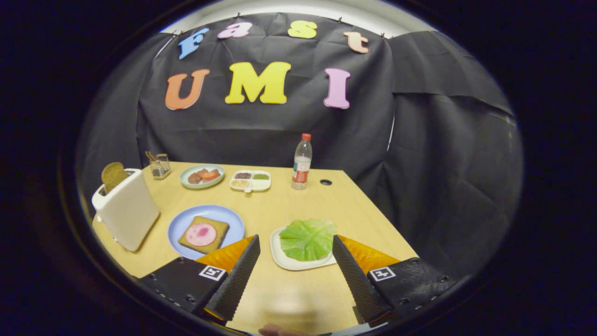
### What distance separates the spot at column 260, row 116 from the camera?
77.8 cm

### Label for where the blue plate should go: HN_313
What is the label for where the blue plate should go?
The blue plate should go to HN_313.

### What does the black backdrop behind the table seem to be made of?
It seems to be made of fabric.

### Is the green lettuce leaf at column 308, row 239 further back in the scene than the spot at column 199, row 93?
nope

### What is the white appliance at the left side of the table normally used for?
It is a toaster, normally used for toasting slices of bread.

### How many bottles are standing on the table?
There is one bottle on the table.

